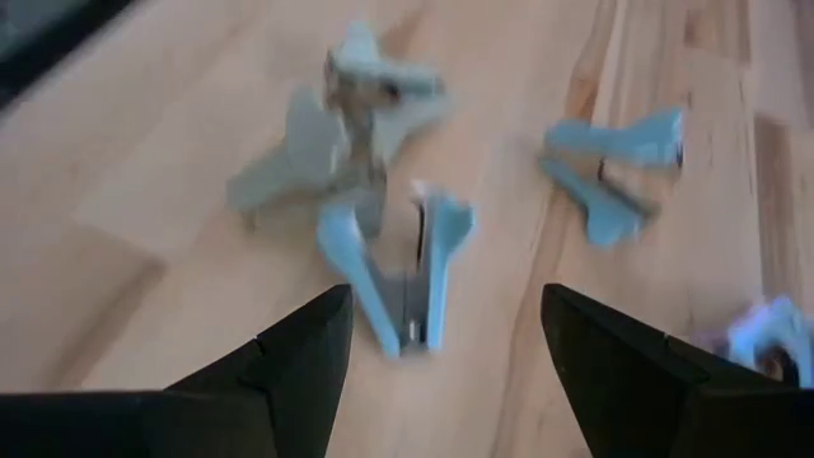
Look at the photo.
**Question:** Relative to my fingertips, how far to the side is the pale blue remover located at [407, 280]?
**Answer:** left by 0.013 m

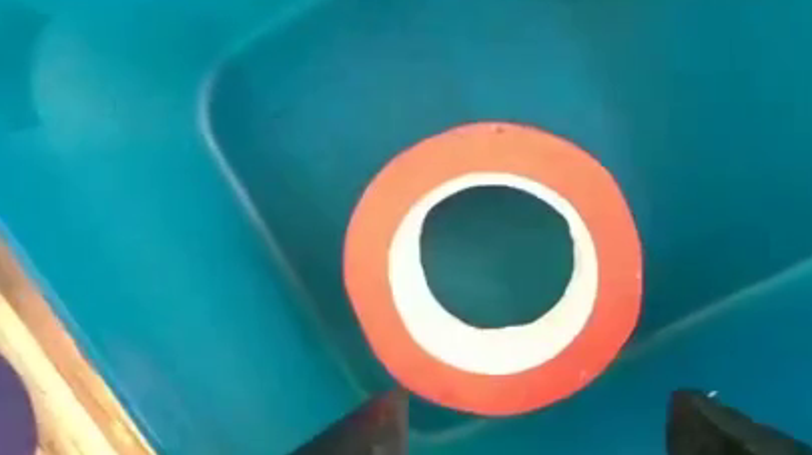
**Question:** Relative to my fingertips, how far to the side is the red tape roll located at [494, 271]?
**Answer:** left by 0.009 m

